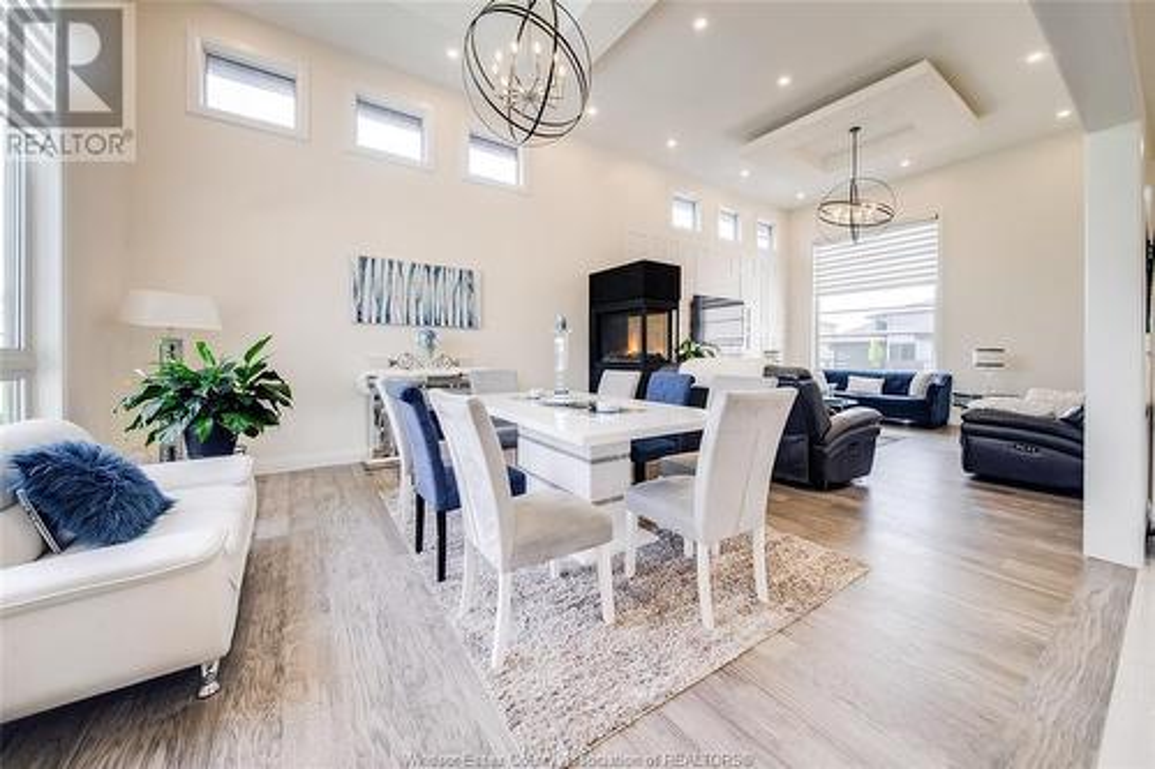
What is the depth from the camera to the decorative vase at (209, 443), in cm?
264.6
